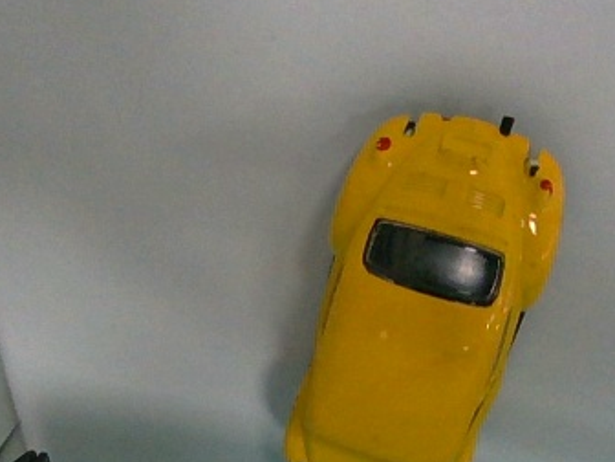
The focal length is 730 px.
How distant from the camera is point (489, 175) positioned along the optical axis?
5.71 inches

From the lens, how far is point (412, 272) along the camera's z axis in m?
0.142

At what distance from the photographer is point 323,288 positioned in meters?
0.188

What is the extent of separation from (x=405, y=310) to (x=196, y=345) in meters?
0.085

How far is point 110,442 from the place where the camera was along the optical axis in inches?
9.37

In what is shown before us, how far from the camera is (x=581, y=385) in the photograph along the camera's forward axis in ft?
0.593

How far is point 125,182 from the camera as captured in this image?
19.1 centimetres

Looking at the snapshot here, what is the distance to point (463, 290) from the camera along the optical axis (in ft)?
0.461

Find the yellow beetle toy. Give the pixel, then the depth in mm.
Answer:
(427, 321), 142 mm

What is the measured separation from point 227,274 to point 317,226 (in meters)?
0.030

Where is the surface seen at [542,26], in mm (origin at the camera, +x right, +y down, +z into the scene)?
(46, -40, 150)

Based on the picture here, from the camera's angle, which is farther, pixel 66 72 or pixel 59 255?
pixel 59 255

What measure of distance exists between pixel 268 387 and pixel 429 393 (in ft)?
0.240

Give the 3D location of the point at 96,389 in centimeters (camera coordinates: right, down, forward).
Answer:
(-6.8, 5.1, 22.9)

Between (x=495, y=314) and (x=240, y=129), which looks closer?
(x=495, y=314)

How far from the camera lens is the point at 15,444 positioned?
24.7 centimetres

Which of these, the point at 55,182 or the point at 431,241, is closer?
the point at 431,241

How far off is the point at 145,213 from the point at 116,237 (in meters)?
0.013
